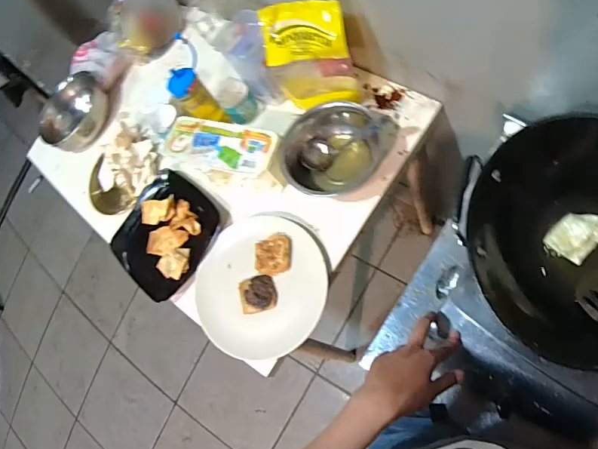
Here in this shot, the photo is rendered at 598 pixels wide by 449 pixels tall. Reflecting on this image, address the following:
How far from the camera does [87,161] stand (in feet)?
3.524

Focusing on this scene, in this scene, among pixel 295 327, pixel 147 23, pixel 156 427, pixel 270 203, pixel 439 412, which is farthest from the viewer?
pixel 156 427

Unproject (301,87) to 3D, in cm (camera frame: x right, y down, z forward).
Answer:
(-0.2, -25.3, 84.4)

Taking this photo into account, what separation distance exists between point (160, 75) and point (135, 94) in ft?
0.251

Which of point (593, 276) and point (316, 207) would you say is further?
point (316, 207)

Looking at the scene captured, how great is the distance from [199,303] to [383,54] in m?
0.568

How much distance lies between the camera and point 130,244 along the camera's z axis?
933 mm

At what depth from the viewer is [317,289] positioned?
2.574 feet

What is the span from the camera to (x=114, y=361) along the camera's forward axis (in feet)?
5.604

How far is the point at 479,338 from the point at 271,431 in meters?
1.116

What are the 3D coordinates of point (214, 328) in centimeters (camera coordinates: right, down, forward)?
(-15.5, 18.1, 80.5)

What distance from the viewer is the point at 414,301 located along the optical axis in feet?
2.340

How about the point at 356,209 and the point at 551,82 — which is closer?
the point at 551,82

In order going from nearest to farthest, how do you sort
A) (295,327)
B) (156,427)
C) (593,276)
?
(593,276)
(295,327)
(156,427)

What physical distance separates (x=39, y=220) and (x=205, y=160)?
5.497 ft

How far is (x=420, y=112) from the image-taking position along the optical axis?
0.846 metres

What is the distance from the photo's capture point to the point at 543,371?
506 mm

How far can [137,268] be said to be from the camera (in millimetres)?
900

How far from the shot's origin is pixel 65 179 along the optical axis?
110.5cm

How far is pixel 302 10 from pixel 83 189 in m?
0.696

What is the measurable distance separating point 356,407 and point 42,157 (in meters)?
1.121

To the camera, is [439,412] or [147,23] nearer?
[439,412]

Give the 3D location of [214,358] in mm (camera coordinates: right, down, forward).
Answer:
(-319, 474, 1614)
